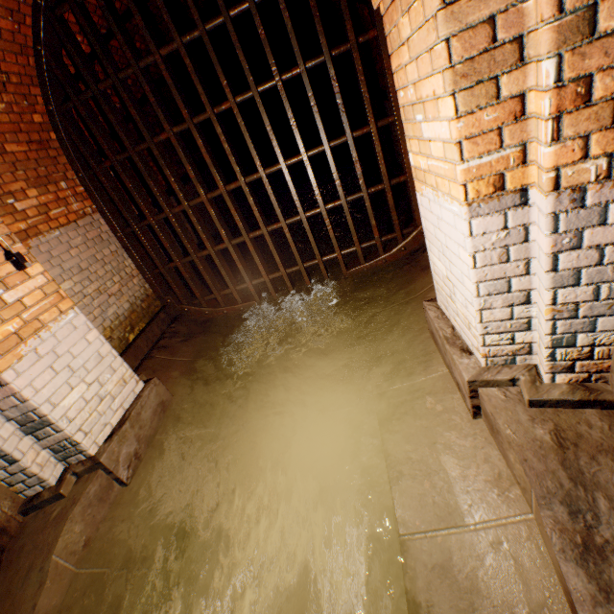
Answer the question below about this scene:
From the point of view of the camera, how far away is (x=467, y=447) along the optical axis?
202 centimetres

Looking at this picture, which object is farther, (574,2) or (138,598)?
(138,598)

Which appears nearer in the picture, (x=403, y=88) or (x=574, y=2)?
(x=574, y=2)

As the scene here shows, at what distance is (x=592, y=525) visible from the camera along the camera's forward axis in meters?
1.34

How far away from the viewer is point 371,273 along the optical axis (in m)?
4.63

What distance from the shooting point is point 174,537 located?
2311 mm

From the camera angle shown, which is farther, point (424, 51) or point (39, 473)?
point (39, 473)

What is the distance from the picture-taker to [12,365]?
2.34 meters

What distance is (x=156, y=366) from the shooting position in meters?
4.14

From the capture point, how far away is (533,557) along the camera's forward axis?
4.83 ft

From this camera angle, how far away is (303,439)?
9.05ft

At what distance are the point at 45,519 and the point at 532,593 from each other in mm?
3249

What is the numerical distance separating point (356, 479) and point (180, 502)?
1468 millimetres

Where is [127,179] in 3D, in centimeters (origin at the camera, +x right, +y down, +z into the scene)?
(-246, -174, 420)

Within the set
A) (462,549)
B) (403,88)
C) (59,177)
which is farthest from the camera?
(59,177)

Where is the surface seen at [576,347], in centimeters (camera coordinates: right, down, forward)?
(138, 21, 158)

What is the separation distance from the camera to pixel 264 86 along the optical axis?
3.65 metres

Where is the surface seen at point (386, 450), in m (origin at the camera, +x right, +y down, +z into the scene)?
(0.58, 1.06, 2.26)

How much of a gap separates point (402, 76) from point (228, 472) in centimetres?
324

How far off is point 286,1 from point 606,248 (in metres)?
8.30

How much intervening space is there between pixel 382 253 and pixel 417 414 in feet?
8.96

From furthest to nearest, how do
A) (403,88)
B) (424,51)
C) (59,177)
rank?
1. (59,177)
2. (403,88)
3. (424,51)

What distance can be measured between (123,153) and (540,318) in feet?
16.2
